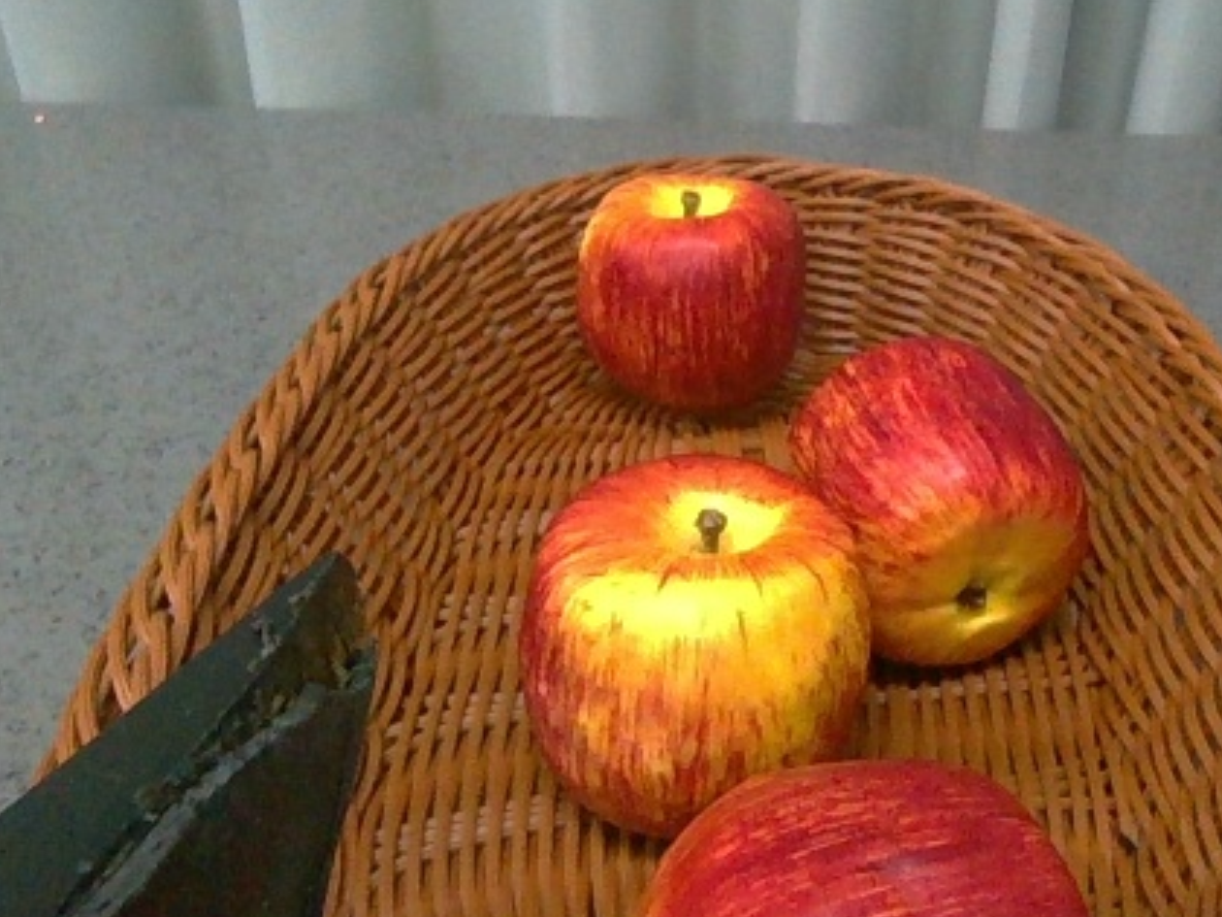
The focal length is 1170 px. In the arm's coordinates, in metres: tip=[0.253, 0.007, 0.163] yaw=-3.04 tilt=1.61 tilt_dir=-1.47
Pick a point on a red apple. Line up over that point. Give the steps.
Red apple: at (880, 883)
Going straight down, the gripper lands: below the image
Gap right in the image ≈ 0.013 m
Gap up in the image ≈ 0.023 m
Image right, in the arm's axes = (cos(yaw), sin(yaw)) = (cos(-3.04), sin(-3.04)) = (-0.995, -0.101)
Image up, in the arm's axes = (-sin(yaw), cos(yaw)) = (0.101, -0.995)
Move = gap right · image right + gap up · image up = 0.013 · (-0.995, -0.101) + 0.023 · (0.101, -0.995) = (-0.011, -0.024) m
Goal = tip + move = (0.253, 0.007) + (-0.011, -0.024) = (0.242, -0.017) m
Distance to move = √((-0.011)² + (-0.024)²) = 0.026 m
Lined up before the move (within 0.02 m)? 0.026 ≥ 0.02, so no
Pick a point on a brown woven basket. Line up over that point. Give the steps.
Brown woven basket: at (440, 411)
Going straight down, the gripper lands: below the image
Gap right in the image ≈ -0.089 m
Gap up in the image ≈ 0.203 m
Image right, in the arm's axes = (cos(yaw), sin(yaw)) = (cos(-3.04), sin(-3.04)) = (-0.995, -0.101)
Image up, in the arm's axes = (-sin(yaw), cos(yaw)) = (0.101, -0.995)
Move = gap right · image right + gap up · image up = -0.089 · (-0.995, -0.101) + 0.203 · (0.101, -0.995) = (0.109, -0.193) m
Goal = tip + move = (0.253, 0.007) + (0.109, -0.193) = (0.362, -0.186) m
Distance to move = √(0.109² + (-0.193)²) = 0.222 m
Lined up before the move (within 0.02 m)? 0.222 ≥ 0.02, so no
